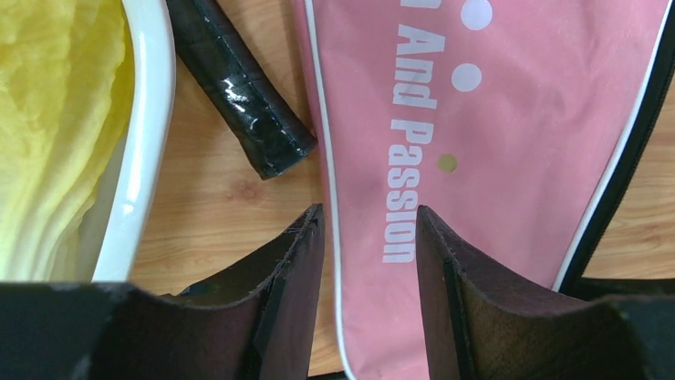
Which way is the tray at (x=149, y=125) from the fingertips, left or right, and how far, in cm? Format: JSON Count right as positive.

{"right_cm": -5.8}

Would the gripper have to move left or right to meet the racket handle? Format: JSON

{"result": "left"}

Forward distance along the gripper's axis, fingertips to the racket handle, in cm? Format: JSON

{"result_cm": 5.0}

